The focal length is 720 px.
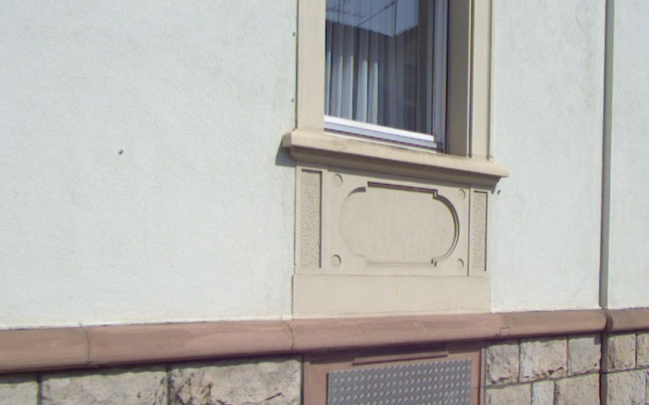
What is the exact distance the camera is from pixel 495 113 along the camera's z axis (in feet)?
14.0

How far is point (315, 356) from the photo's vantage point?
3.30 metres

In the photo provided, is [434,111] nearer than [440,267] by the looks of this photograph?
No

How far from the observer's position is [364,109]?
4.41m

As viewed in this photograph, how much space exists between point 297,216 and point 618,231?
2648 mm

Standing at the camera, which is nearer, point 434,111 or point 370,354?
point 370,354

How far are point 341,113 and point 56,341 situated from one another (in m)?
2.22

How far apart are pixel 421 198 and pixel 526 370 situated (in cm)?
125

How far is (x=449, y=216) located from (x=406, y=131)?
30.2 inches

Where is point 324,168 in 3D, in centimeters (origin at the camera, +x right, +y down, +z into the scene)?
(0, -15, 349)

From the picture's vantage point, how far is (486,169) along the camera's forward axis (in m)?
4.06

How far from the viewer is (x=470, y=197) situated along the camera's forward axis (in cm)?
407

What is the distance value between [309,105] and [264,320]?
1446 mm

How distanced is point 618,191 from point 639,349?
108 cm

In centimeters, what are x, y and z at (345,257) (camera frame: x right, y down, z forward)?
(11, 26, 354)

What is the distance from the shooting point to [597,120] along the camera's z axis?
4860mm

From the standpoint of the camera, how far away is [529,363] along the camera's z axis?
13.7 ft

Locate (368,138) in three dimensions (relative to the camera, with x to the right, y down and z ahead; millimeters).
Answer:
(247, -336, 3954)

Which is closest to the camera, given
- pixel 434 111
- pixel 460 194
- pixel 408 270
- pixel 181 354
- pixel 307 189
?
pixel 181 354

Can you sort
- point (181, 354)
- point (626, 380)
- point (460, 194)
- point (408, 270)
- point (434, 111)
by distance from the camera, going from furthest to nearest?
point (626, 380), point (434, 111), point (460, 194), point (408, 270), point (181, 354)

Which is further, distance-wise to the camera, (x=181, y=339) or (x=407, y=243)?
(x=407, y=243)

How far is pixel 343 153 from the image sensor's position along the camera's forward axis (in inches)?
138

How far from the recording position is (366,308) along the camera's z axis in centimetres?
357
